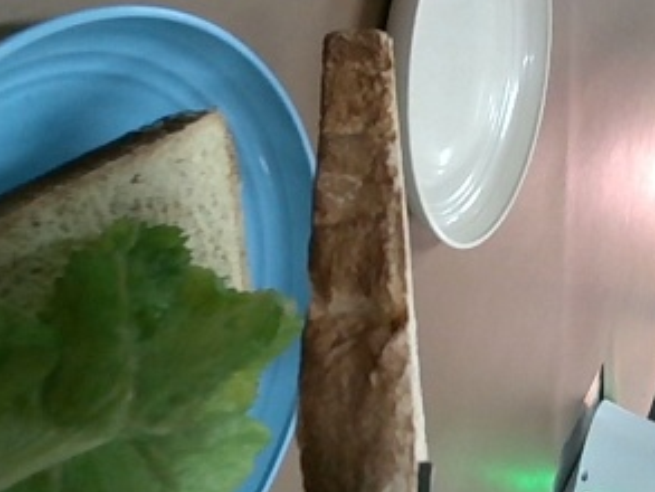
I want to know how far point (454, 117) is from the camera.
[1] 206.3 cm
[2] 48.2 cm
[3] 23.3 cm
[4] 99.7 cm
2
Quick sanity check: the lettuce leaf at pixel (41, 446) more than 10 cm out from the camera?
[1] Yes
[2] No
1
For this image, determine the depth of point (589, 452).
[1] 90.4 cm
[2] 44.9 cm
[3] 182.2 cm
1
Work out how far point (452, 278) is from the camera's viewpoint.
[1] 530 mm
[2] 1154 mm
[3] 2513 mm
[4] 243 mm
1
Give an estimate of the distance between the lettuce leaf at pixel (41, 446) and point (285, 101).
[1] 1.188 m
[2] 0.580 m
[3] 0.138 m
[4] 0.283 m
3
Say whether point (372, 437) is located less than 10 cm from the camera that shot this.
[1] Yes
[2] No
2
